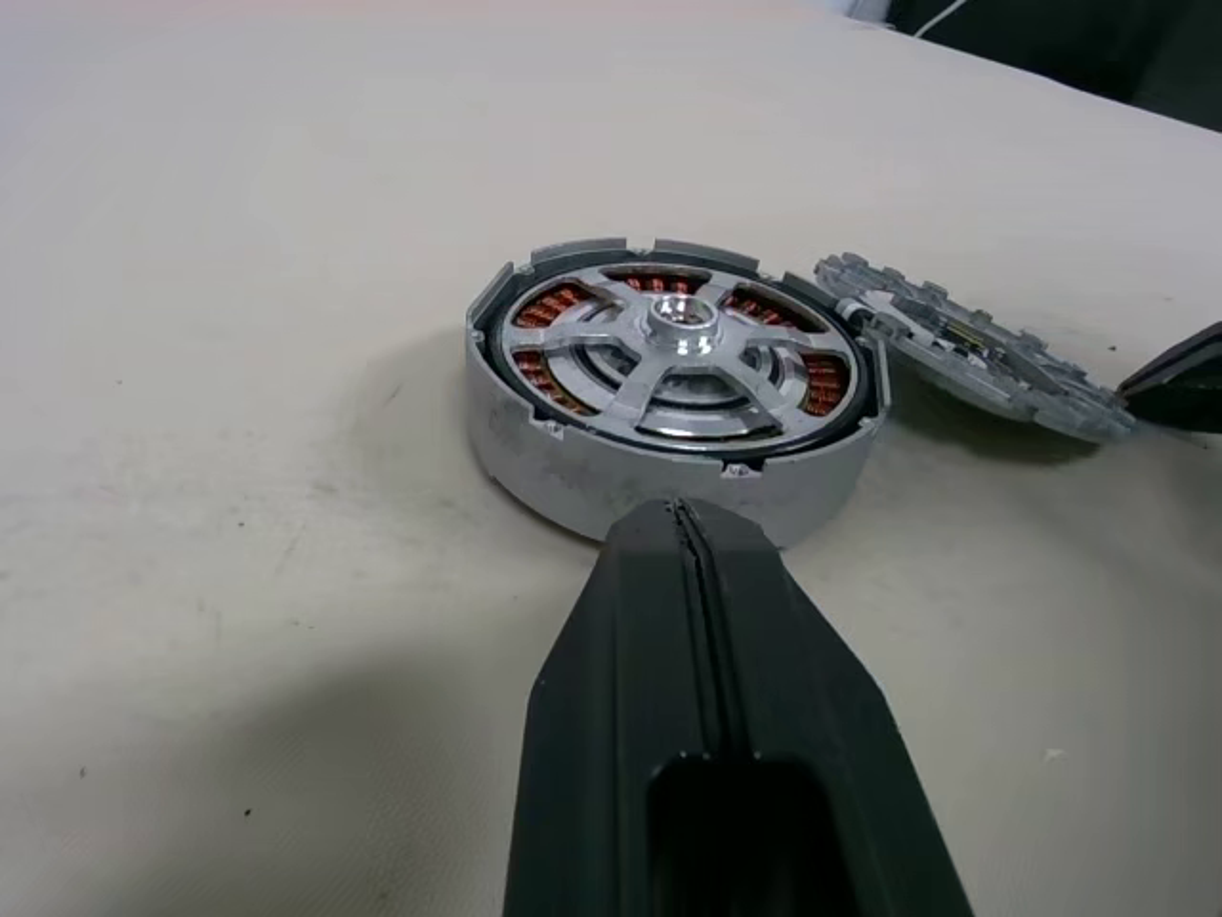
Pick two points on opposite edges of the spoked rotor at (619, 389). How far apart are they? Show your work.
Actual span ~ 9.3 cm
Opposite edges: (467, 385), (890, 398)
Apparent span = sqrt((890 - 467)**2 + (398 - 385)**2) = 423 px
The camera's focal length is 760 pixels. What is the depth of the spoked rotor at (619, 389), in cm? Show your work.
Distance = focal length * actual span / apparent span = 760 * 9.3 / 423 = 16.7 cm
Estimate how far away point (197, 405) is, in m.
0.162
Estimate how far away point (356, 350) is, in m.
0.186
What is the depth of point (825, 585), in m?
0.151
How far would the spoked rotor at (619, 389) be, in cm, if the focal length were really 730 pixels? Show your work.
Distance = focal length * actual span / apparent span = 730 * 9.3 / 423 = 16.0 cm
